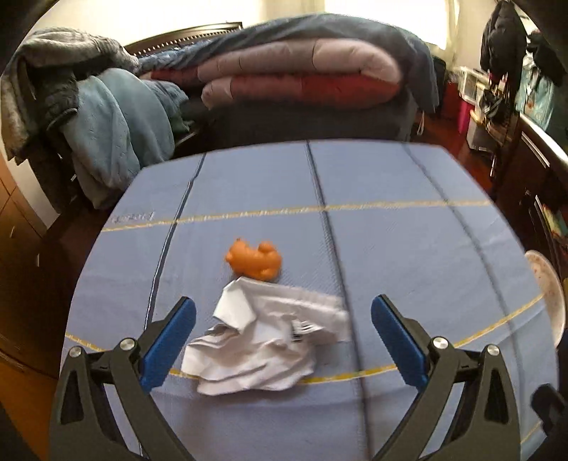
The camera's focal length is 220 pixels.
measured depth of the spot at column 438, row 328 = 5.1 inches.
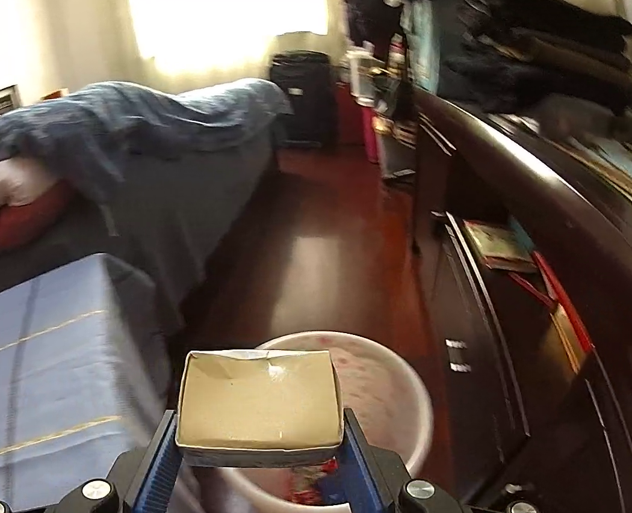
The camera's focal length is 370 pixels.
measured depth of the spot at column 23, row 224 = 18.4 inches.
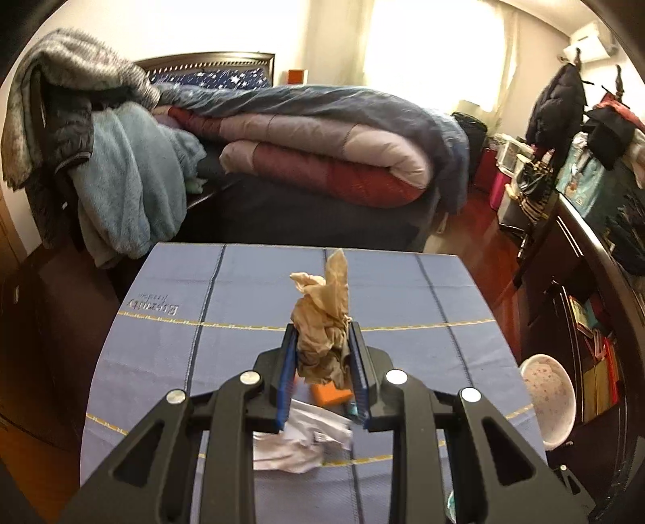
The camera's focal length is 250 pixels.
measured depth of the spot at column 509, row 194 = 60.7 inches.
